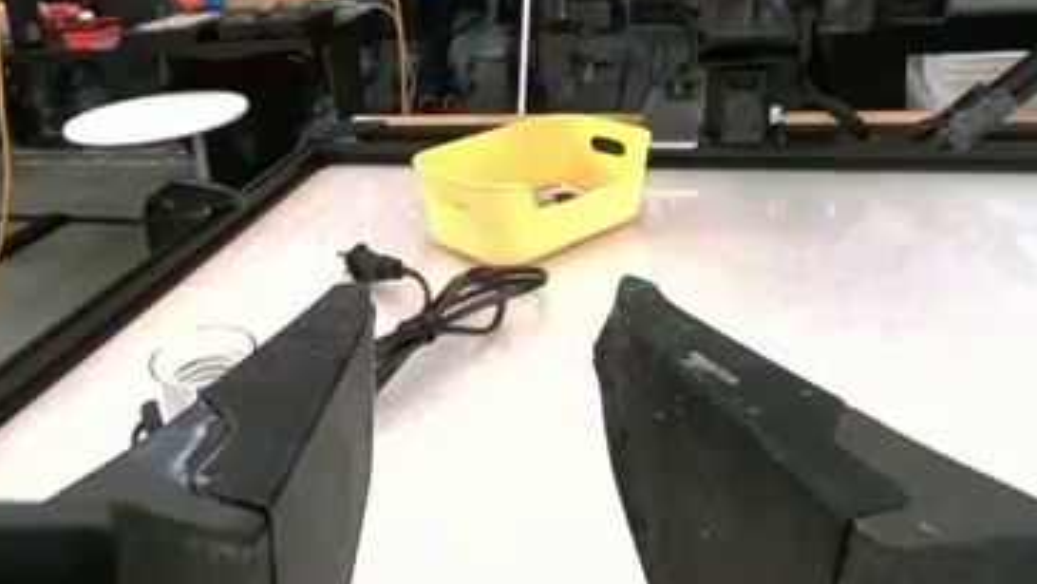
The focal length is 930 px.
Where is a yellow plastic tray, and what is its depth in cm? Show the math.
Position in the image: (602, 146)
Endpoints: (427, 221), (646, 154)
Size in pixels = √((646 − 427)² + (221 − 154)²) = 229 px
Physical size ≈ 15.9 cm
Depth = focal length × physical size ÷ size in pixels = 930 × 15.9 ÷ 229 = 64.6 cm
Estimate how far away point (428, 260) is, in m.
0.612
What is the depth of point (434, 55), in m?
3.640
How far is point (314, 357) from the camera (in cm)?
8.5
